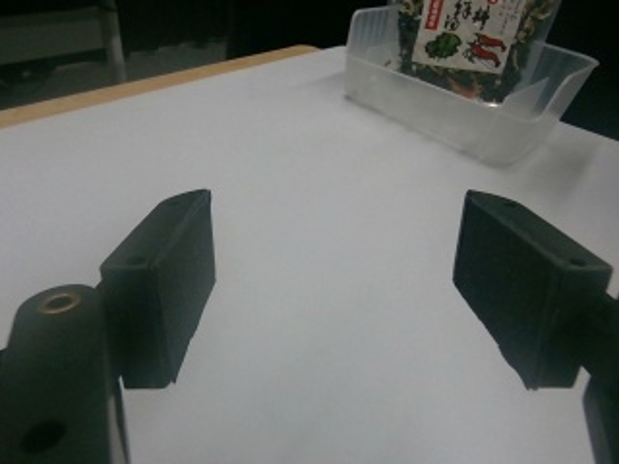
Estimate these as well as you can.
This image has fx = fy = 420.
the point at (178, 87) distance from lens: 46 cm
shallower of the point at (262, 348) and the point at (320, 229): The point at (262, 348)
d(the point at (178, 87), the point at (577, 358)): 47 cm
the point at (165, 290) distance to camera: 7 cm
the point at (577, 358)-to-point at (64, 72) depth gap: 189 cm
